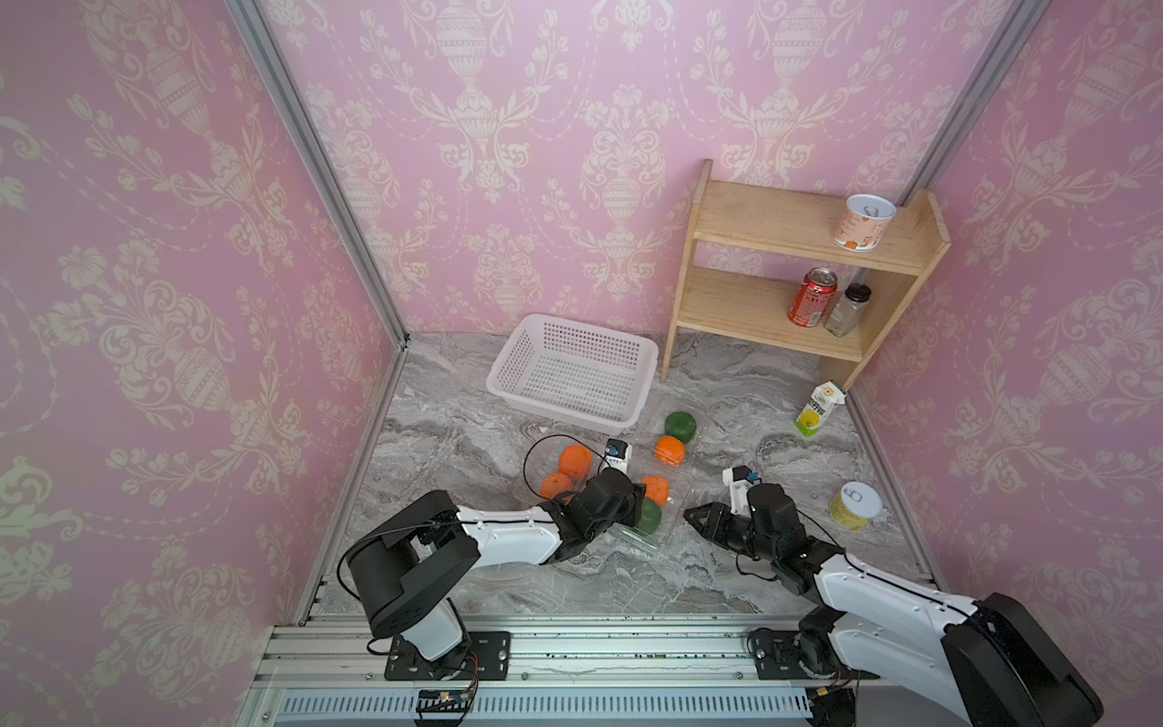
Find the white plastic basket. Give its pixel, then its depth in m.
(561, 368), 1.147 m
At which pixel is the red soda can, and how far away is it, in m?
(815, 293), 0.873 m
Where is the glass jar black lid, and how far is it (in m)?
(842, 321), 0.901 m
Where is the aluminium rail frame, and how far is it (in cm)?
(664, 666), 74.8 cm
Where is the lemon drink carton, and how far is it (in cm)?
(828, 395), 93.5 cm
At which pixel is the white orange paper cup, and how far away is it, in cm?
(860, 228), 72.6 cm
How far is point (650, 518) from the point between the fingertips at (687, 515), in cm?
7.8
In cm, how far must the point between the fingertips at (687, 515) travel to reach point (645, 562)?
11.9
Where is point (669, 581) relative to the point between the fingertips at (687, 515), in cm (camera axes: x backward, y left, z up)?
3.7, 4.1, -11.0
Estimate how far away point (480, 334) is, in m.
1.244
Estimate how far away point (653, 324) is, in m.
1.237
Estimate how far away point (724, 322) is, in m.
0.959
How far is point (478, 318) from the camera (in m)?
1.225
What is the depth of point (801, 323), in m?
0.932
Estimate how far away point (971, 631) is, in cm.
43.7
